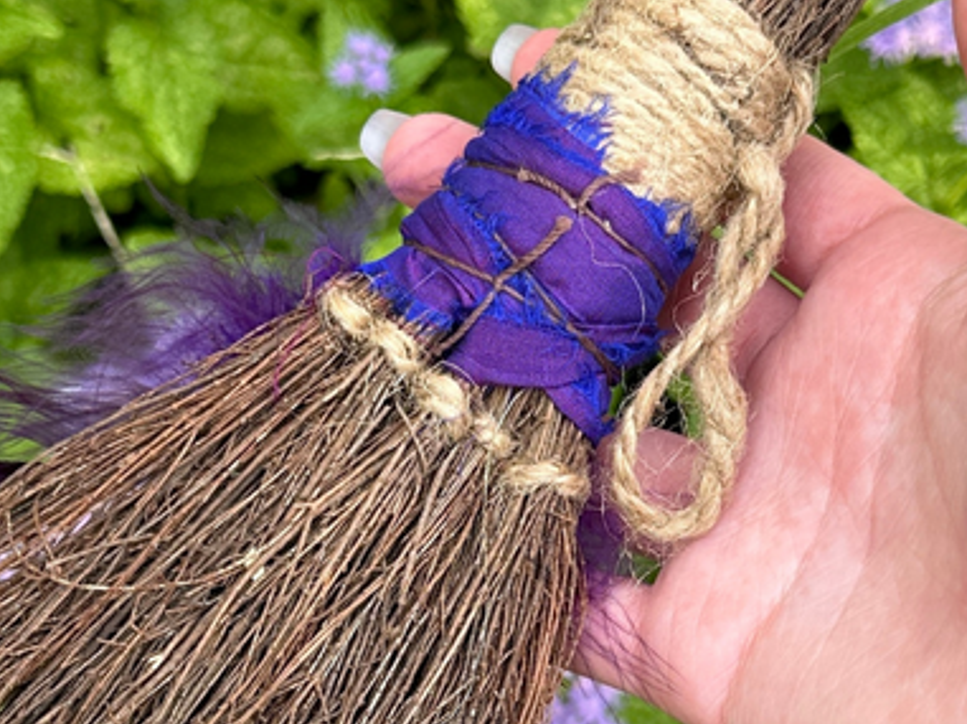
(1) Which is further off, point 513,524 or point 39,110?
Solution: Point 39,110
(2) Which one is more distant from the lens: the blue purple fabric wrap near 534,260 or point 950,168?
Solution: Point 950,168
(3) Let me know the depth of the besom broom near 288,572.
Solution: ~22.1 centimetres
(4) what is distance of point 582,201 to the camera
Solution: ~22.2 centimetres
